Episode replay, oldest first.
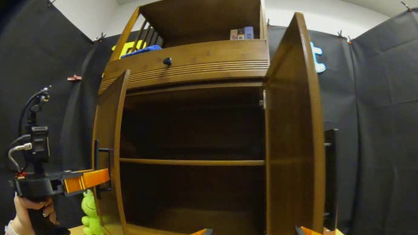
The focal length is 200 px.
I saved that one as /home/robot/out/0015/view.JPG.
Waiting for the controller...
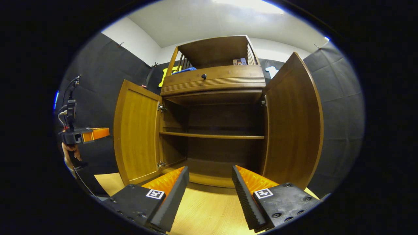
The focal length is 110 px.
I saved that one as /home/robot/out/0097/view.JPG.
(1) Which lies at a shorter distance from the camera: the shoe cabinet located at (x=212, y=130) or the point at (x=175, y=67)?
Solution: It looks like the shoe cabinet located at (x=212, y=130) is nearer.
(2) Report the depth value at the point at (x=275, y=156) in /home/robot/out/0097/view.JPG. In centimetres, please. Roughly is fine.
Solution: It's 28 cm away.
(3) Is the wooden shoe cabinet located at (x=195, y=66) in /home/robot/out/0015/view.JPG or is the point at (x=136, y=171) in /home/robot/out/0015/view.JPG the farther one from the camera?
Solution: The point at (x=136, y=171) in /home/robot/out/0015/view.JPG is the more distant one.
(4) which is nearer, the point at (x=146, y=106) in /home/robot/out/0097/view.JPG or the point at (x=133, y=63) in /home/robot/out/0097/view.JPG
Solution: The nearer one is the point at (x=146, y=106) in /home/robot/out/0097/view.JPG.
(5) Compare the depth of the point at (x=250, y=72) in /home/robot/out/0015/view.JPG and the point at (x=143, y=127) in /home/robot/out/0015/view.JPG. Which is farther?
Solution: The point at (x=143, y=127) in /home/robot/out/0015/view.JPG.
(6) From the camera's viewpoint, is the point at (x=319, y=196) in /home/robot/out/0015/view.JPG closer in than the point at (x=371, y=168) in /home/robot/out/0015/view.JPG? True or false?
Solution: True.
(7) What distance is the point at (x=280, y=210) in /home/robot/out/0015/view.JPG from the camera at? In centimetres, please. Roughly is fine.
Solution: Looks like 28 cm.
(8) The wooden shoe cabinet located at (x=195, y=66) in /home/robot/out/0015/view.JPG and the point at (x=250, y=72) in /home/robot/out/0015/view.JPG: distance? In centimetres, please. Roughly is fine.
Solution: approx 16 cm
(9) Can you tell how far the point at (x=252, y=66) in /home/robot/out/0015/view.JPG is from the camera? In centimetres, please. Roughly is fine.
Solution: The depth is 49 cm.
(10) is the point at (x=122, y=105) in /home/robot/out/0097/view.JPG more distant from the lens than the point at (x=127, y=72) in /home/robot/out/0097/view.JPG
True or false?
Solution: False.
